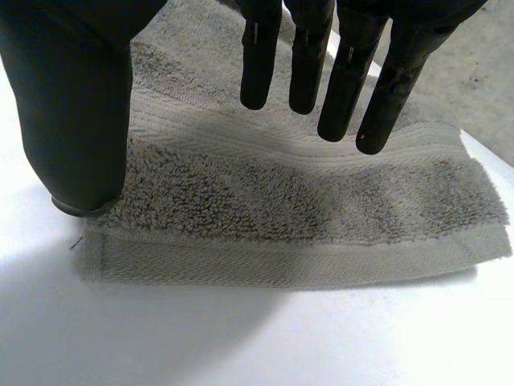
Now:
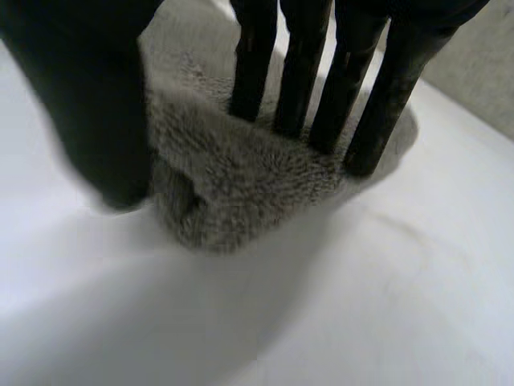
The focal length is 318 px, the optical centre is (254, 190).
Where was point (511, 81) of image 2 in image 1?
[459, 72]
